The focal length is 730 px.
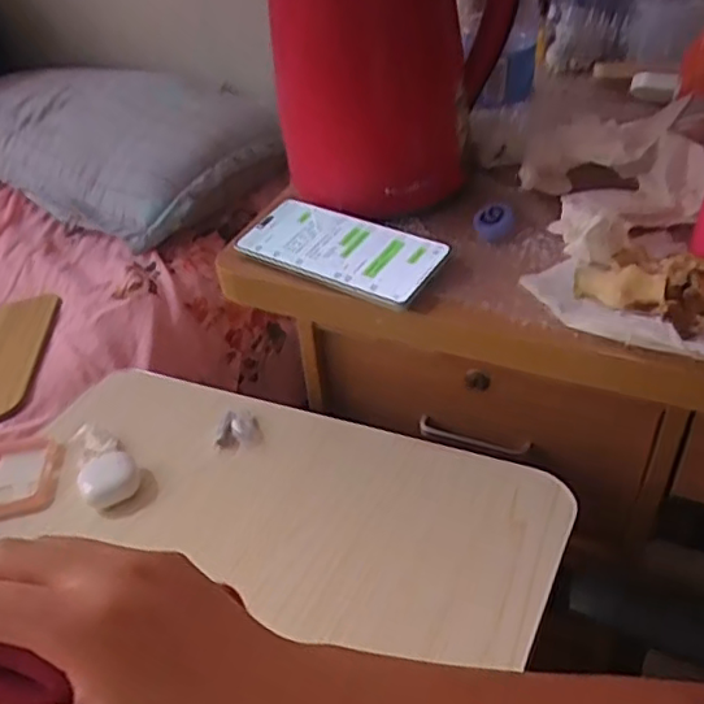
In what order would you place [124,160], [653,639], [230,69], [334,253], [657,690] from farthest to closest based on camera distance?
[230,69] > [124,160] > [334,253] > [653,639] > [657,690]

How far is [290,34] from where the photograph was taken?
538mm

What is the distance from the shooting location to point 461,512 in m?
0.547

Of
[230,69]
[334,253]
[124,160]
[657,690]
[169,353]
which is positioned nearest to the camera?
[657,690]

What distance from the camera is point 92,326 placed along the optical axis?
0.779 metres

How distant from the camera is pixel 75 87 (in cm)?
102.2

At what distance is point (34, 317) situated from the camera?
797 mm

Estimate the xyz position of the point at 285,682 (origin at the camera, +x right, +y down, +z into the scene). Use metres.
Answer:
(-0.025, 0.123, 0.271)

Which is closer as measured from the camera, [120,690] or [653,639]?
[120,690]

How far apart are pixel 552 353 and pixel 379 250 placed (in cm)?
14.8

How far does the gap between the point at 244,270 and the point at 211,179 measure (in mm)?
356

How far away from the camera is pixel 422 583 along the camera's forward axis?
0.542 meters

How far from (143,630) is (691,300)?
377 mm

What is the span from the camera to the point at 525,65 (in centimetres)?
67.7

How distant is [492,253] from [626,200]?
112 millimetres

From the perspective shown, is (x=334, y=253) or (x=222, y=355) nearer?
(x=334, y=253)

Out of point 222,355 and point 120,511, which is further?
point 222,355

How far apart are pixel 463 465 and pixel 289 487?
13.9 cm

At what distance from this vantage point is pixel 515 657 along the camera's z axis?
20.19 inches

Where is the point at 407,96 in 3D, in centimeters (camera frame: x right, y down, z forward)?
(4.1, -19.1, 54.7)

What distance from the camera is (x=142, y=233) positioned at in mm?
839

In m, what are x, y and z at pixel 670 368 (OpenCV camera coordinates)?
(0.196, 0.010, 0.449)

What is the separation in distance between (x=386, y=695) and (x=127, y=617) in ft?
0.367
